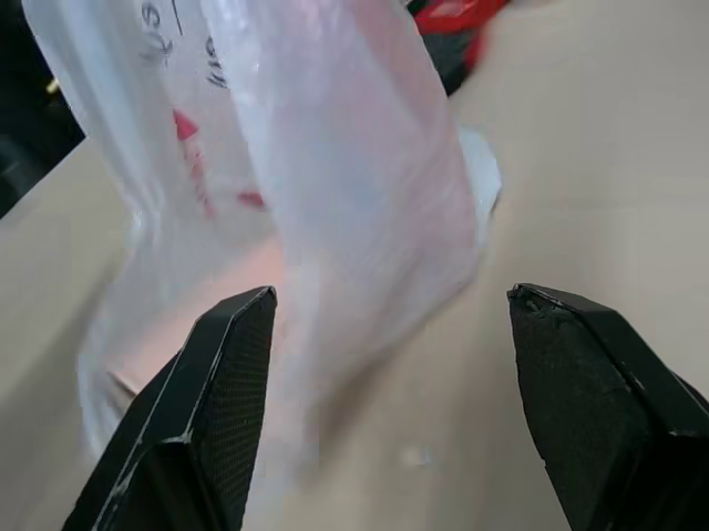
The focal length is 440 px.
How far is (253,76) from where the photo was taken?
12.0cm

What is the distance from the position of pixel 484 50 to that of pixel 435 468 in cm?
35.1

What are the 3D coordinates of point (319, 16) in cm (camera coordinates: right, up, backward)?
(-0.8, 6.9, -12.0)

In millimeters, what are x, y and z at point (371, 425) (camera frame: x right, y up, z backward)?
(11, -72, -195)

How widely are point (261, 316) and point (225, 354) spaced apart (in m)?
0.024

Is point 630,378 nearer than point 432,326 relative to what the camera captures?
Yes

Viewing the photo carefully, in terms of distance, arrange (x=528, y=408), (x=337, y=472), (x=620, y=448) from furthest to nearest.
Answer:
(x=337, y=472)
(x=528, y=408)
(x=620, y=448)

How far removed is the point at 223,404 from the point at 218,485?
11 millimetres

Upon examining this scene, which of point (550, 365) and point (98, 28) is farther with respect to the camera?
point (98, 28)

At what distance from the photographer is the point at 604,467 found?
63 mm

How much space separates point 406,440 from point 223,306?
0.129 m

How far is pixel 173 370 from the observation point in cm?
6.6

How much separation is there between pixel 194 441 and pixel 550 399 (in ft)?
0.201

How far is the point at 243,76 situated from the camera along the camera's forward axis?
12.0 cm

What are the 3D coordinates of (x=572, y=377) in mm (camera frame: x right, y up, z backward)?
(37, -19, -72)

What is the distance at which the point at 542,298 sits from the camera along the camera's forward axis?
3.36 inches

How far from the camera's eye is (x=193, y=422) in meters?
0.058

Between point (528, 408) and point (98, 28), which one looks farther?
point (98, 28)

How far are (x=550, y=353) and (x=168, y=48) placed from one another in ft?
0.741

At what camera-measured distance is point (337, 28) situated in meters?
0.124

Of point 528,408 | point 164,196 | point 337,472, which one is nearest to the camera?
point 528,408

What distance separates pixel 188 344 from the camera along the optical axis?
0.230 feet

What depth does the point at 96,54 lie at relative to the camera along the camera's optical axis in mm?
228
